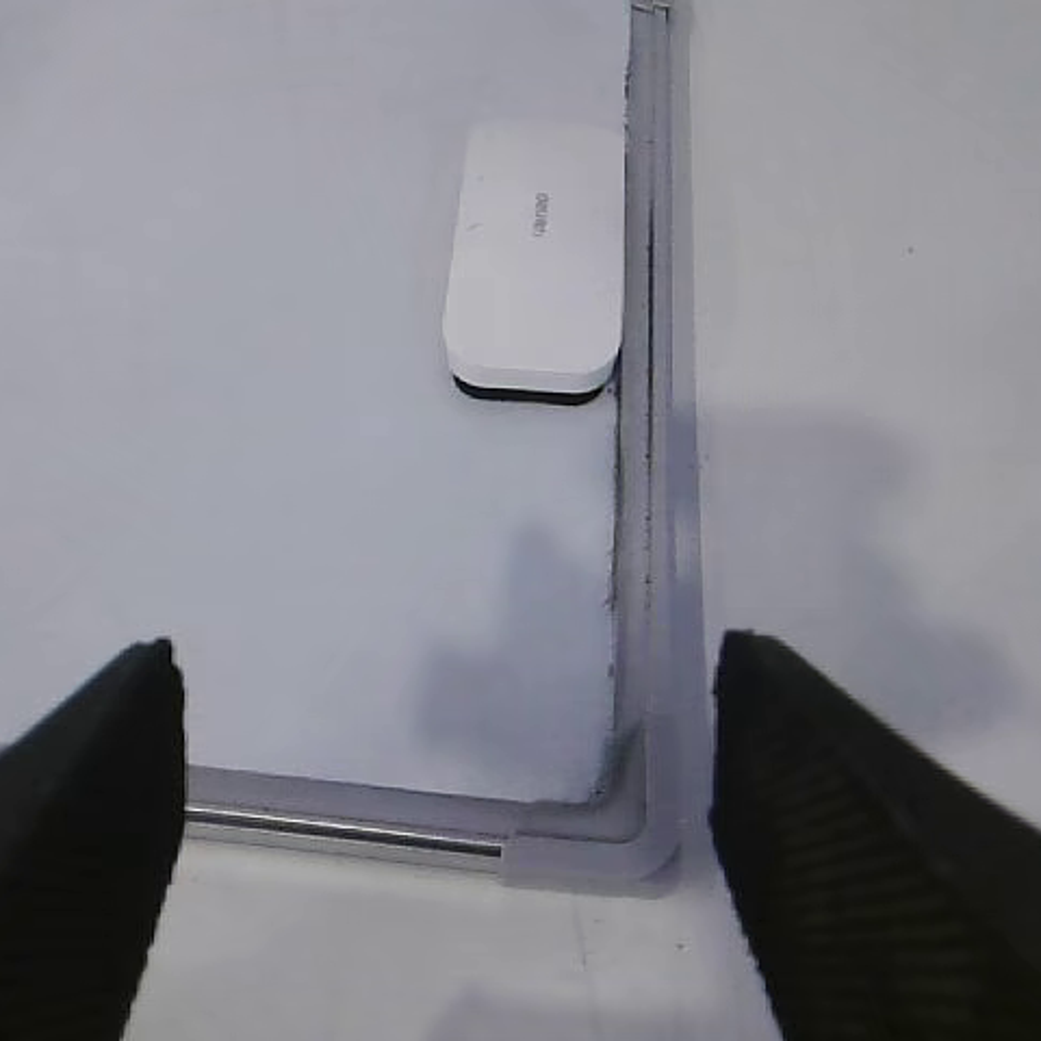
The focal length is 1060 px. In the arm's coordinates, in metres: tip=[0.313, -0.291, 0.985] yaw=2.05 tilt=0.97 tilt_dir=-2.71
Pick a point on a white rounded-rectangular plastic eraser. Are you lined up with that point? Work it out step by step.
White rounded-rectangular plastic eraser: pixel (532, 309)
Going straight down, the gripper lands at: (381, 950)
Gap right in the picture ≈ 0.050 m
Gap up in the picture ≈ 0.204 m
Picture right, in the arm's axes = (cos(yaw), sin(yaw)) = (cos(2.05), sin(2.05)) = (-0.461, 0.887)
Picture up, in the arm's axes = (-sin(yaw), cos(yaw)) = (-0.887, -0.461)
Move = gap right · picture right + gap up · picture up = 0.050 · (-0.461, 0.887) + 0.204 · (-0.887, -0.461) = (-0.204, -0.050) m
Target = tip + move = (0.313, -0.291) + (-0.204, -0.050) = (0.109, -0.341) m
Length of the move = √((-0.204)² + (-0.050)²) = 0.210 m
Lined up (within 0.02 m)? 0.210 ≥ 0.02, so no
